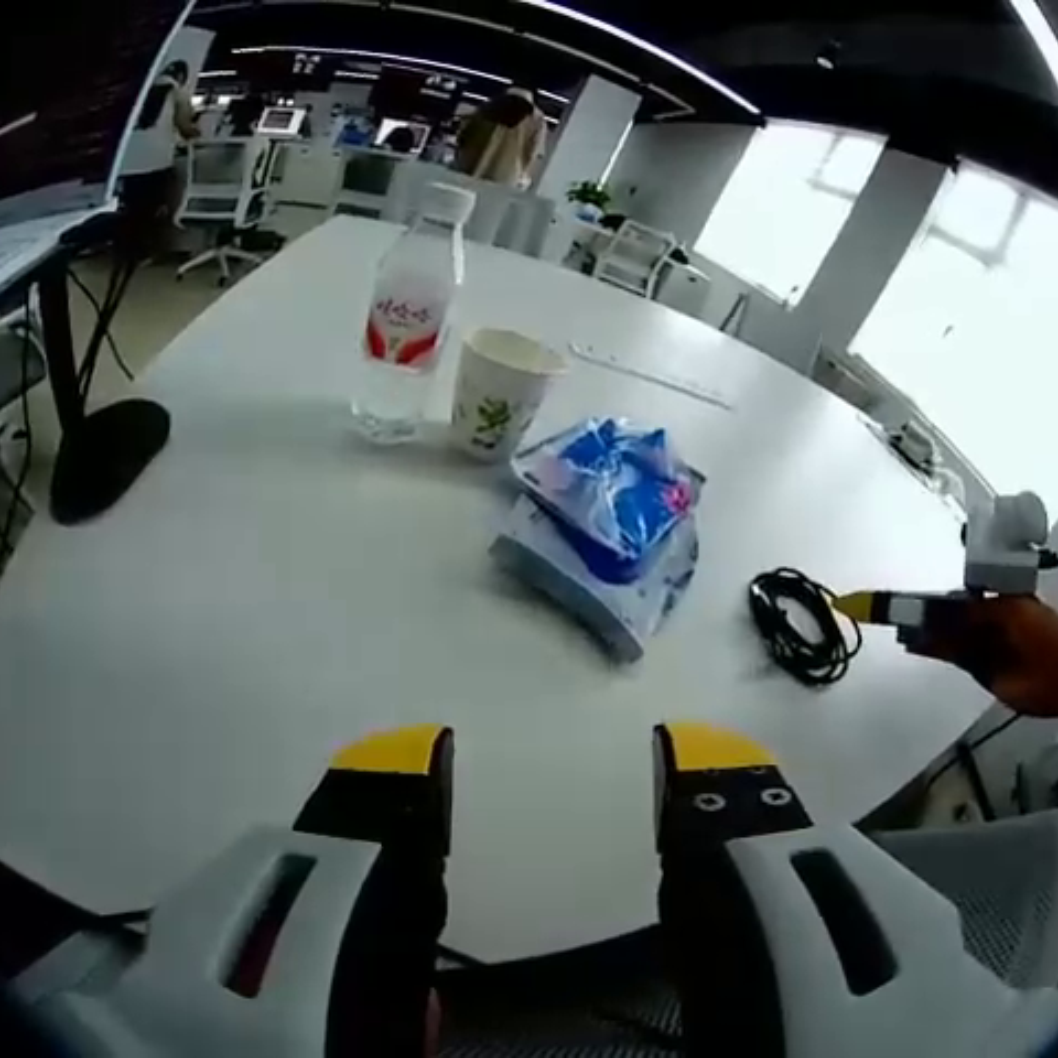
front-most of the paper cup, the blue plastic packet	The paper cup.
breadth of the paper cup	5.8 cm.
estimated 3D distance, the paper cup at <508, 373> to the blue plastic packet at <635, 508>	13.1 cm.
